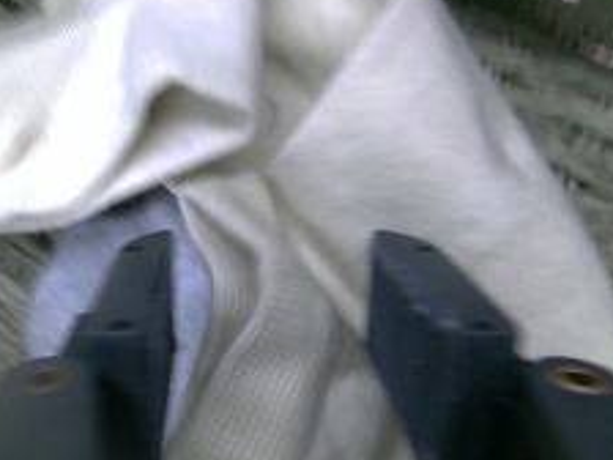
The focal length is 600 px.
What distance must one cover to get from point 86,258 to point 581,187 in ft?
0.386

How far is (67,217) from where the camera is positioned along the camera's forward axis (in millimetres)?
113

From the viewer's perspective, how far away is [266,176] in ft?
0.423

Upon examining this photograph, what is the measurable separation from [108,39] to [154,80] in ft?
0.054

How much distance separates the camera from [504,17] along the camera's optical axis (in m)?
0.161

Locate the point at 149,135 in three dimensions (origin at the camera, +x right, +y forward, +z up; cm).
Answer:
(-3.0, 11.2, 1.8)

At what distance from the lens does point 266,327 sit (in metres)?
0.117

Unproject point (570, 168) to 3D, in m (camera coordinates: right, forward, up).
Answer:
(0.061, 0.151, 0.014)

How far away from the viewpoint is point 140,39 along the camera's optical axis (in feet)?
0.361

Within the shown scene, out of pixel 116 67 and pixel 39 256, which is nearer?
pixel 116 67

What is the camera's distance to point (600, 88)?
155 millimetres

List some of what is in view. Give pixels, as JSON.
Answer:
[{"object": "crumpled cream fabric sock", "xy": [409, 190]}]

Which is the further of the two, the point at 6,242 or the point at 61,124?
the point at 6,242

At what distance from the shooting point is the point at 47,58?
0.115 m

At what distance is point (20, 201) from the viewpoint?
0.375 feet

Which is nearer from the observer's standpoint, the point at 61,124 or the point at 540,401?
the point at 540,401
